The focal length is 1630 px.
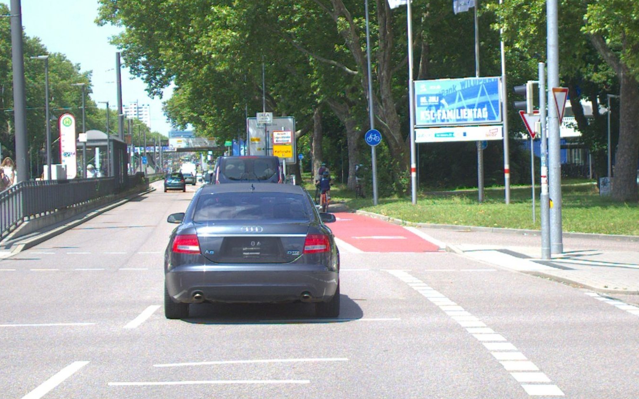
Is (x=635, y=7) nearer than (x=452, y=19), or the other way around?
(x=635, y=7)

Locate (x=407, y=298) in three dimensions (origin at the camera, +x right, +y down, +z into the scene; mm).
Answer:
(1070, 1203, 19949)

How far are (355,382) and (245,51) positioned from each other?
54150 mm

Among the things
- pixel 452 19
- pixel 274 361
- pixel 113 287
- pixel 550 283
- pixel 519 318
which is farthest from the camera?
pixel 452 19

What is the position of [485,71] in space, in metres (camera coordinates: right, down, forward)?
(6.80, -5.22, 66.82)

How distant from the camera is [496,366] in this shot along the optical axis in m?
12.7

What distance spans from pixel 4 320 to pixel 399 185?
4974cm

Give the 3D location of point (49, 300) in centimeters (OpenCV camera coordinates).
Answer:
(-324, 121, 1957)

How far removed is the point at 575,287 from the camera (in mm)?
21569

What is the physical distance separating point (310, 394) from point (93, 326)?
5.46 metres

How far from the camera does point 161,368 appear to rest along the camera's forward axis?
12799mm

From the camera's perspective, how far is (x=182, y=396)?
434 inches

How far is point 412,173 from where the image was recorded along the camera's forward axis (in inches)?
2619

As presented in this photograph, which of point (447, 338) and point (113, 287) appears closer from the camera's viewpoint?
point (447, 338)

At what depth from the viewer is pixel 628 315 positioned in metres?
17.5

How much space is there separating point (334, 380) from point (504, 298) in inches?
321

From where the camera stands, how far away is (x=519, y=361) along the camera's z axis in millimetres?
13062

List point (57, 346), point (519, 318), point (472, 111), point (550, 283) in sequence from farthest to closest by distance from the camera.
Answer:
point (472, 111) → point (550, 283) → point (519, 318) → point (57, 346)

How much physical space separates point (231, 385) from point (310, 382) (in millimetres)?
568

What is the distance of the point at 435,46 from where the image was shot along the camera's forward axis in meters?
77.8

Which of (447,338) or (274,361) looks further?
(447,338)

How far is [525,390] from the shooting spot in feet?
37.7

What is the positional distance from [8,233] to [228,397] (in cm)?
2313
